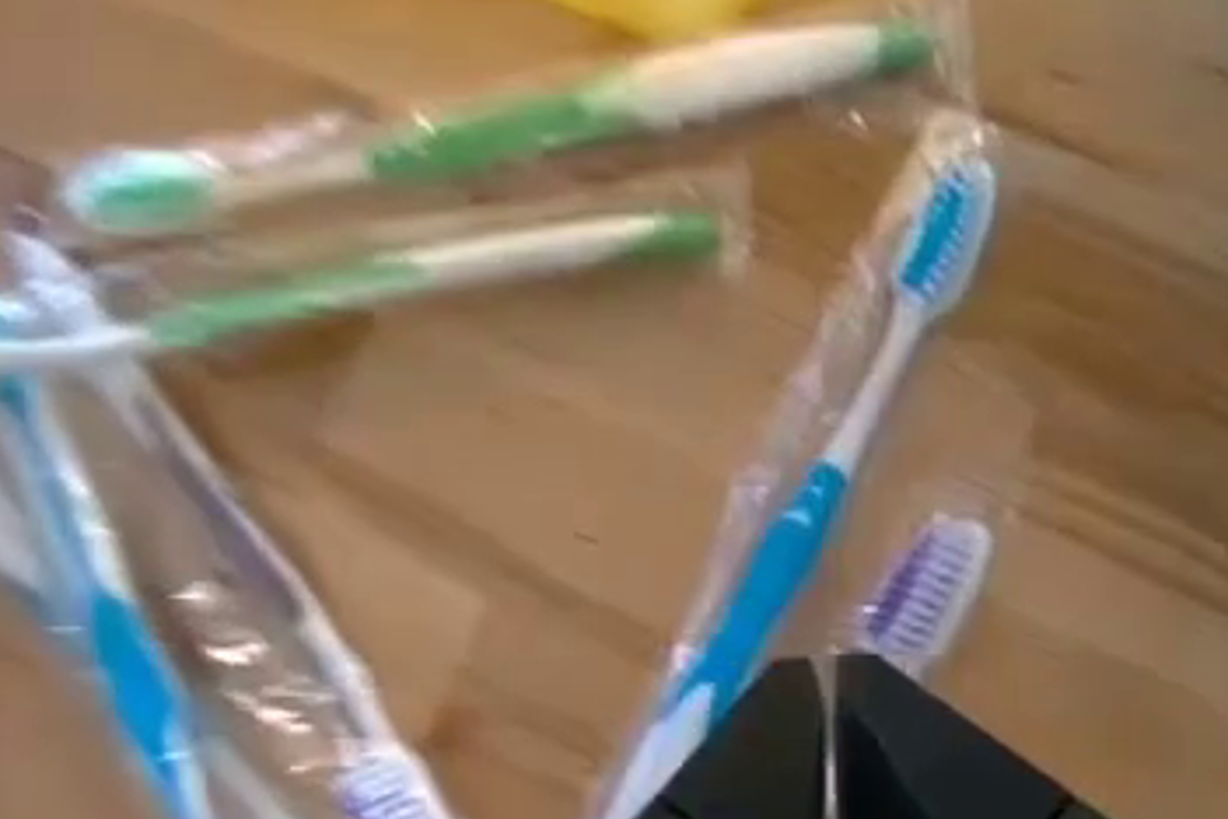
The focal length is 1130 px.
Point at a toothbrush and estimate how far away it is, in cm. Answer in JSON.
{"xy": [138, 190], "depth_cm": 23.9}
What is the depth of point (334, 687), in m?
0.232
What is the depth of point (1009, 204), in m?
0.220
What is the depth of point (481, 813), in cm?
23.0
